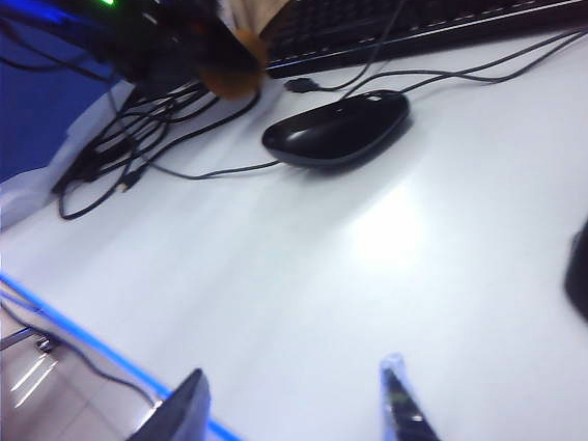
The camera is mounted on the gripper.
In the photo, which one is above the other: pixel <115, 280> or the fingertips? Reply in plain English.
Pixel <115, 280> appears above the fingertips in the photo.

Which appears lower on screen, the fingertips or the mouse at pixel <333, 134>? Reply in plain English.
In the 2D image, the fingertips appear lower than the mouse at pixel <333, 134>.

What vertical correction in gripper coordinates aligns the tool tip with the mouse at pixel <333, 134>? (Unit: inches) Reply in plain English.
Move 2.2 inches down.

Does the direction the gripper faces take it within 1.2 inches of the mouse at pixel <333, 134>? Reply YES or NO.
NO

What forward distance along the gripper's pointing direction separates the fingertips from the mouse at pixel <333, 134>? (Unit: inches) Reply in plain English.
9.2 inches ahead.

